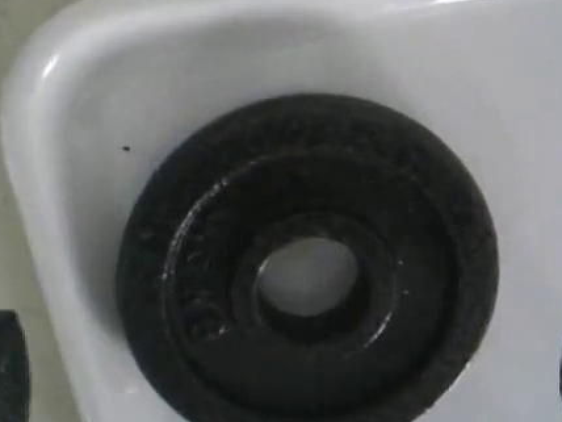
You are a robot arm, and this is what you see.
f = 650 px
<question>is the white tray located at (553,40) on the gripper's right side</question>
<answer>yep</answer>
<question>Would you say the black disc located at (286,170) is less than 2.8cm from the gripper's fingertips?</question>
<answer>nope</answer>
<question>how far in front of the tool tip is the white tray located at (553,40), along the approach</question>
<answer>6.1cm</answer>
